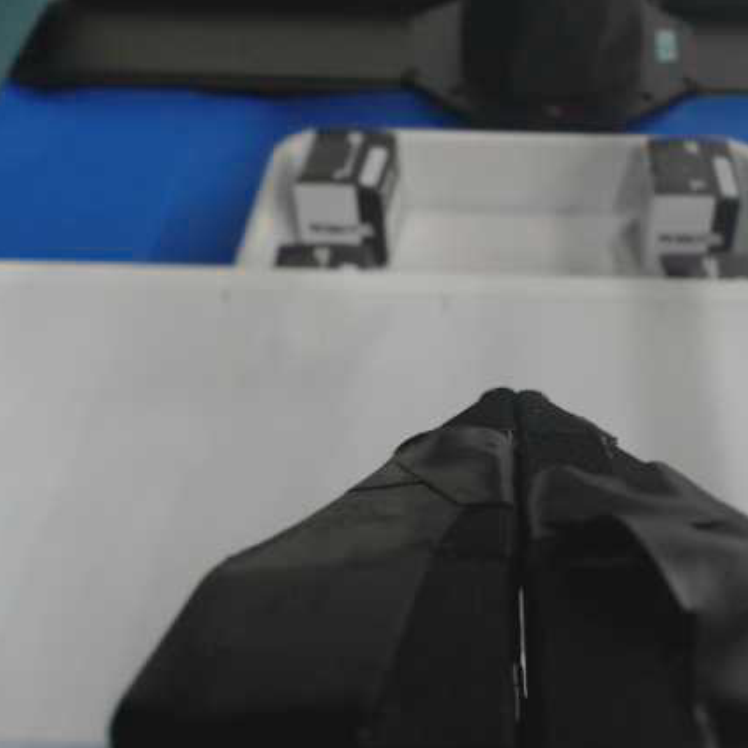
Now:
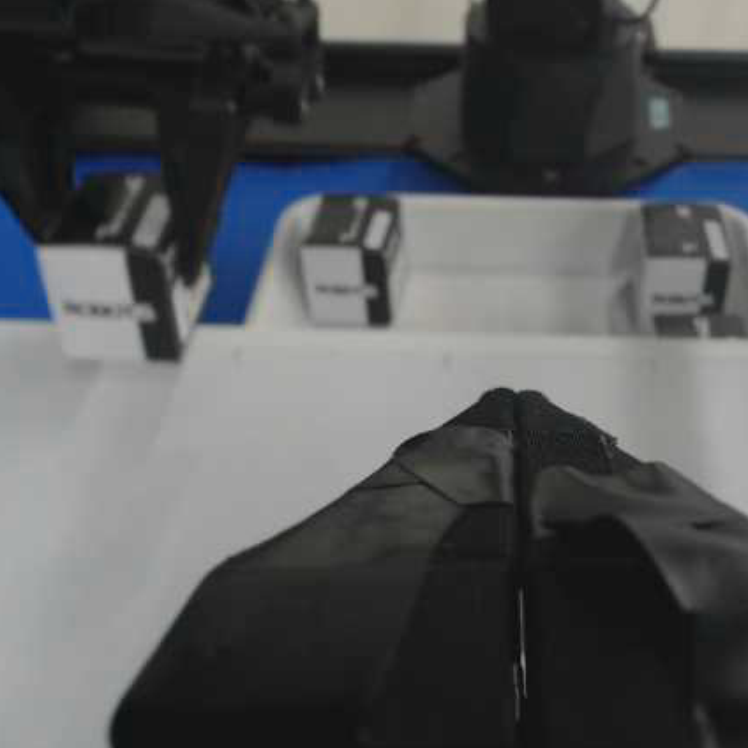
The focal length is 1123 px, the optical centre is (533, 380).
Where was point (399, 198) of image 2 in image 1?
[396, 133]
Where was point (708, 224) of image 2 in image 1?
[717, 161]
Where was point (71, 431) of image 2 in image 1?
[55, 377]
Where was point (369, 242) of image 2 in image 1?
[364, 179]
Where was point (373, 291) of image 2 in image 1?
[368, 230]
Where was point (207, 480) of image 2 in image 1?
[196, 428]
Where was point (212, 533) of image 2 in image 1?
[201, 483]
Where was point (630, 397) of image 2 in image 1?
[635, 342]
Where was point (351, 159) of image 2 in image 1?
[347, 93]
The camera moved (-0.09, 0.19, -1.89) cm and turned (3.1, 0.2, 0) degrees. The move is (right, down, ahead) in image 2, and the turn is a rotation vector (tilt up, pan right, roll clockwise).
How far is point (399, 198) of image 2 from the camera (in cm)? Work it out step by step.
Match in image 1: (396, 133)
Lens distortion: small
Without the rotation = (396, 133) rotated by (-3.1, -0.2, 0) degrees = (393, 196)
Disparity in x = 393 − 399 = -6 px, too small to triangulate
Estimated depth ≈ 66.0 cm
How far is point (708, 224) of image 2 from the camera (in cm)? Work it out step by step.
Match in image 1: (717, 161)
Lens distortion: small
Without the rotation = (717, 161) rotated by (-3.1, -0.2, 0) degrees = (711, 224)
Disparity in x = 711 − 708 = 3 px, too small to triangulate
Estimated depth ≈ 64.7 cm
